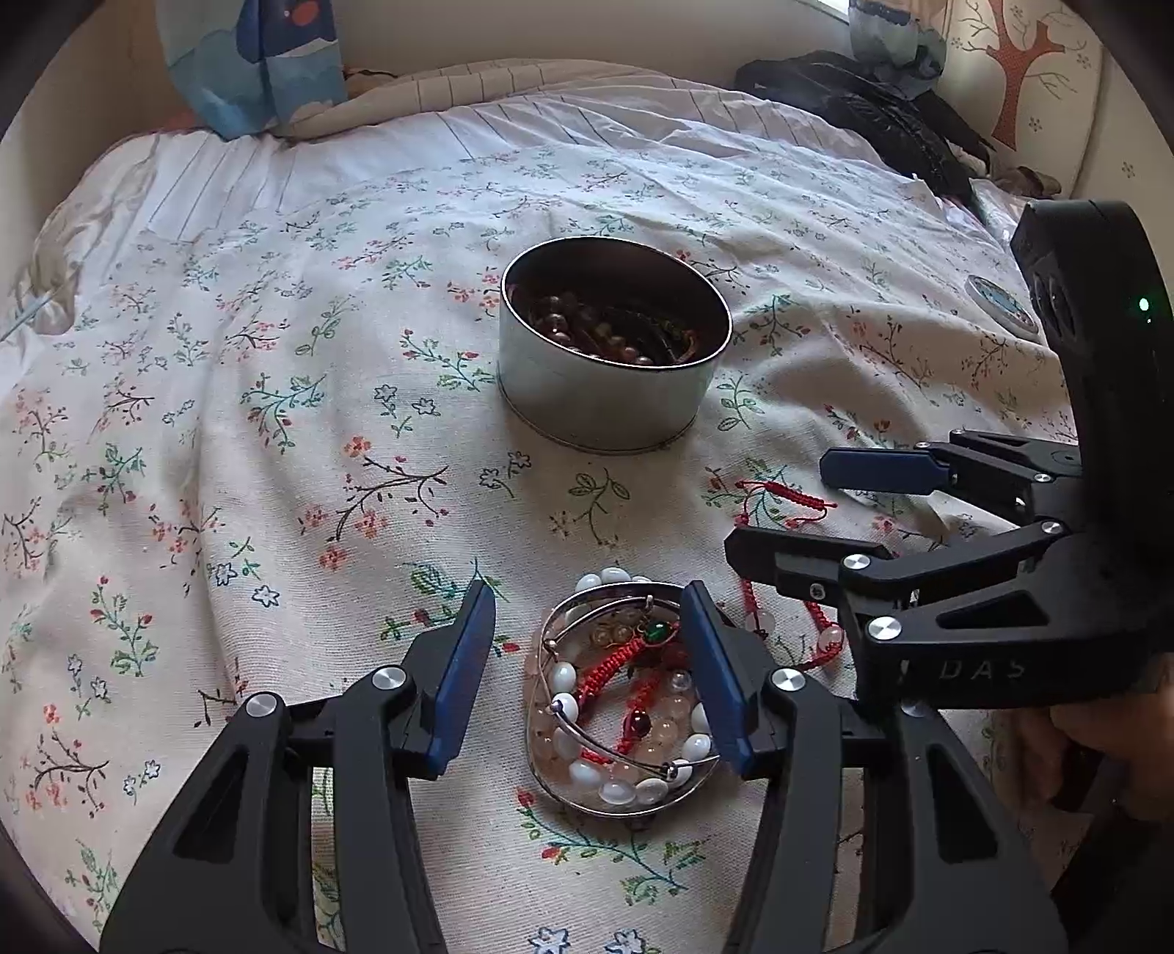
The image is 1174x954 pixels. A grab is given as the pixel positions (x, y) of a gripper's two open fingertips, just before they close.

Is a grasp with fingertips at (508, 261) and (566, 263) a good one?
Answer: No

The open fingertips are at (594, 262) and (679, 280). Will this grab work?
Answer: No

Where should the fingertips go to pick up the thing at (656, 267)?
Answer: [[484, 308], [551, 310]]

